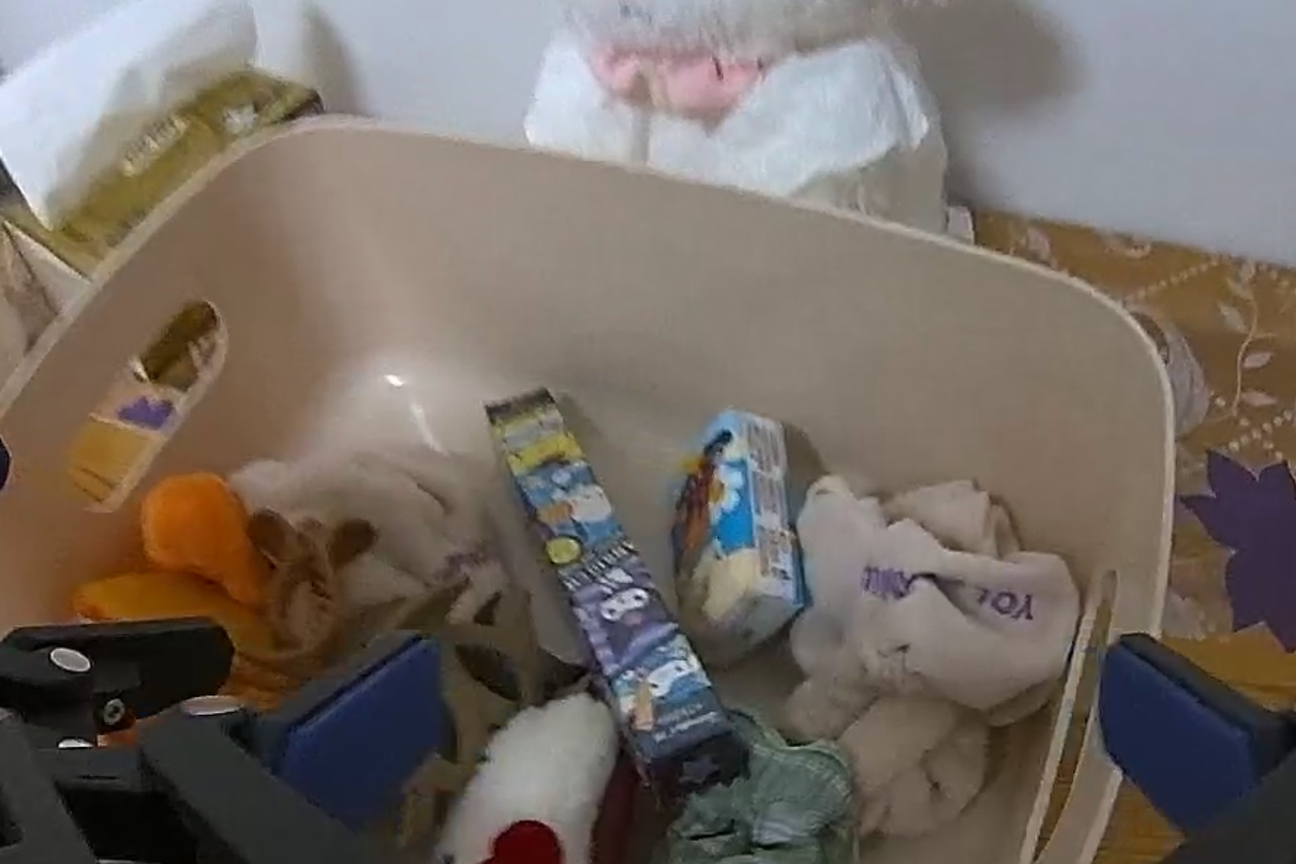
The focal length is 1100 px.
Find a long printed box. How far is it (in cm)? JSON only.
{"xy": [596, 582], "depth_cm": 29.2}
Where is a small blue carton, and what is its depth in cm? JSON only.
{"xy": [738, 538], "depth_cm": 30.0}
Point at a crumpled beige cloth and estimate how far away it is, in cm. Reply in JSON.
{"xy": [940, 626], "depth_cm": 26.3}
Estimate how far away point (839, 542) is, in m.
0.296
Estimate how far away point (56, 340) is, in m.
0.256
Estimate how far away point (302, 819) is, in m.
0.070
